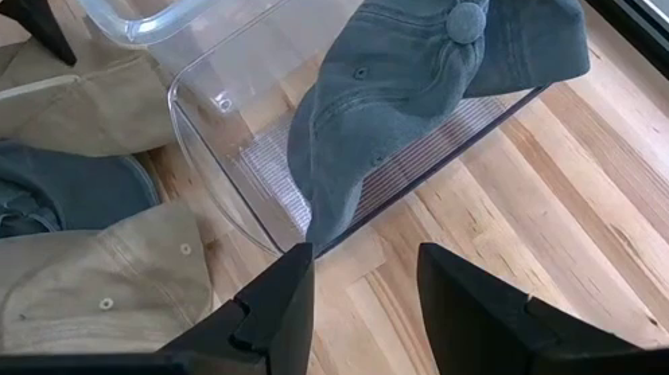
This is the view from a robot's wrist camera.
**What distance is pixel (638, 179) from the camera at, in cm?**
Approx. 33.9cm

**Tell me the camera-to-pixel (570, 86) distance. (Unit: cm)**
Approx. 36.8cm

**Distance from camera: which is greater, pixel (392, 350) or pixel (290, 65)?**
Pixel (290, 65)

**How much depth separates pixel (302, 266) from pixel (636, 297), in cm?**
Approx. 22.6cm

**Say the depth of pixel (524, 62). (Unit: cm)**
Approx. 24.7cm

